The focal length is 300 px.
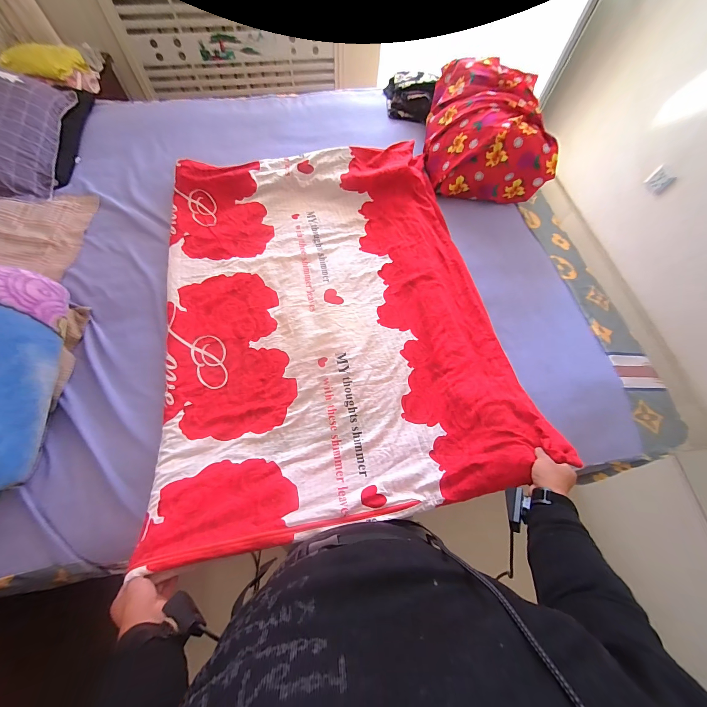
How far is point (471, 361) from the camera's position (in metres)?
0.795

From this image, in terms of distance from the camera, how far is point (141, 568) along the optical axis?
521 mm

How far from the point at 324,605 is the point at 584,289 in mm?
1251

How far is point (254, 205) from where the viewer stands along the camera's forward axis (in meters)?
1.076

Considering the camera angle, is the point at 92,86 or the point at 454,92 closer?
the point at 454,92

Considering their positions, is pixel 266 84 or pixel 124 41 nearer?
pixel 124 41

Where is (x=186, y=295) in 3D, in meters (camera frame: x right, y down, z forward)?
(-0.511, -0.178, 0.915)

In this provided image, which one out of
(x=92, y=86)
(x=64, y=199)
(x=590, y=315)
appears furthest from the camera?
(x=92, y=86)

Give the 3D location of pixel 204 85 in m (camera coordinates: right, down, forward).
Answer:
(-0.971, -1.742, 1.943)

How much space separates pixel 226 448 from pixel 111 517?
355 millimetres

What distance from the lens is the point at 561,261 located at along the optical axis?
42.14 inches

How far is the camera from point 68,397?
79.9 centimetres

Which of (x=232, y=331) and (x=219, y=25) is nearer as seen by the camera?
(x=232, y=331)

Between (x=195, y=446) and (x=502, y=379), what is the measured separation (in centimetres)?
75.9

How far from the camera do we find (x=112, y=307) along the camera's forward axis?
926mm

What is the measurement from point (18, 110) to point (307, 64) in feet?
5.071

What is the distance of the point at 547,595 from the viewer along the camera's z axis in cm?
39.0

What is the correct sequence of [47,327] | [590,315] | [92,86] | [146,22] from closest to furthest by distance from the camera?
1. [47,327]
2. [590,315]
3. [92,86]
4. [146,22]

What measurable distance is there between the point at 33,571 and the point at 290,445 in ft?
2.086

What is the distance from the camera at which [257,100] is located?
139.8cm

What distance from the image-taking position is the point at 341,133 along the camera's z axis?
1.333 metres

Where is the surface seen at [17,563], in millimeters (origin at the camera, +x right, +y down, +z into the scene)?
(-768, 481, 685)

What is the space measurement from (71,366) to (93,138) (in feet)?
3.465
